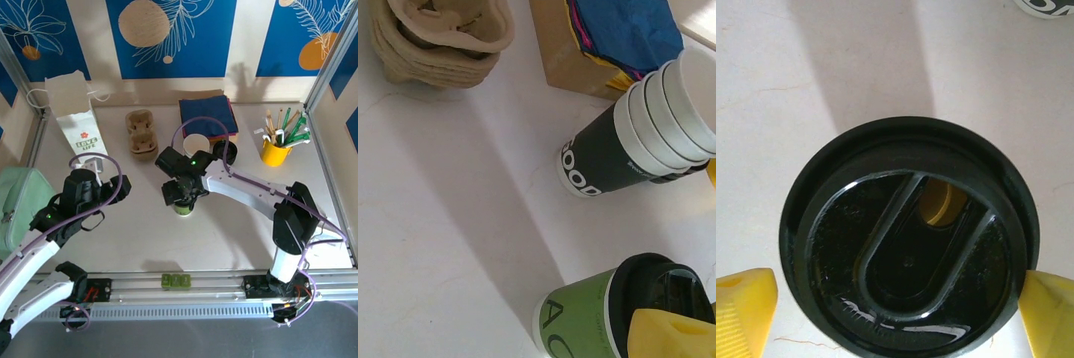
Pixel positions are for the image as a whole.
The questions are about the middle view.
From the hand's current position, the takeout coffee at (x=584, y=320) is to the right.
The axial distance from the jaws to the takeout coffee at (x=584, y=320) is 134 millimeters.
